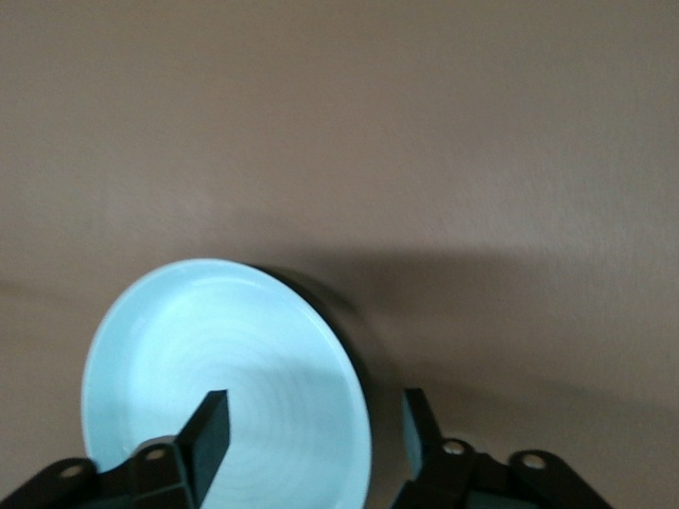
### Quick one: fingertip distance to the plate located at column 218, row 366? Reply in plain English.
The distance from the fingertips to the plate located at column 218, row 366 is 104 mm.

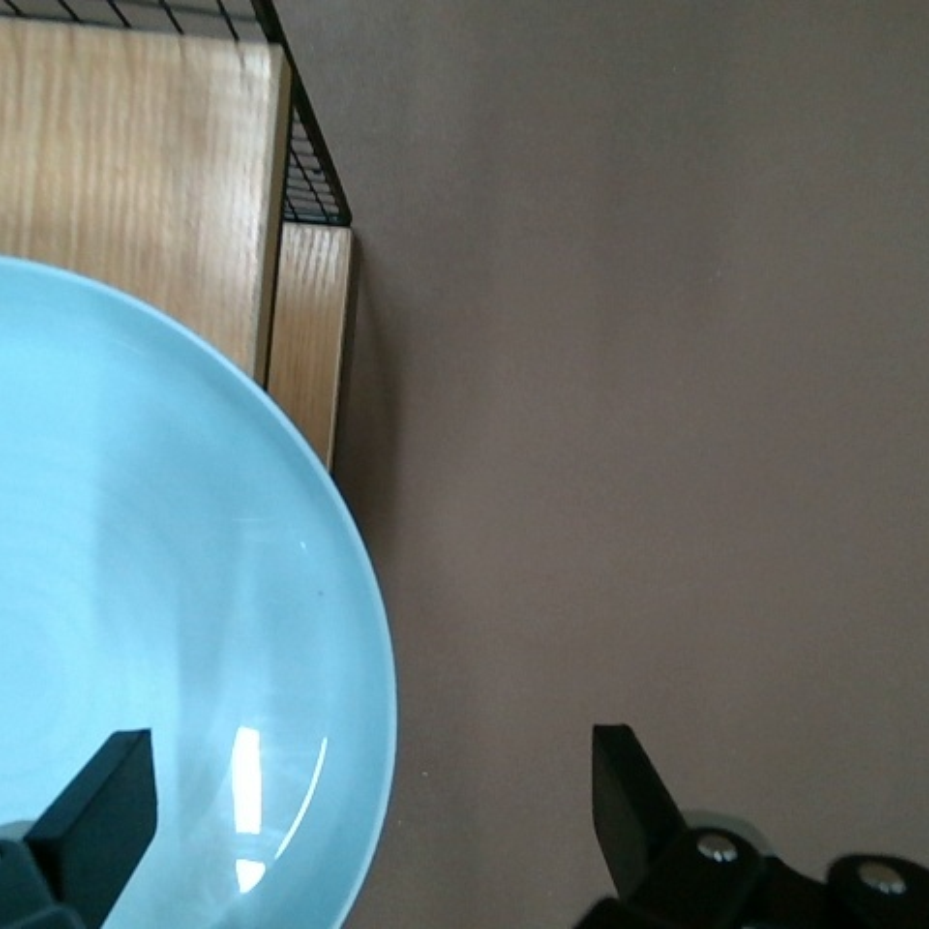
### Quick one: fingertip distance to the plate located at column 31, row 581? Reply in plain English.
The distance from the fingertips to the plate located at column 31, row 581 is 83 mm.

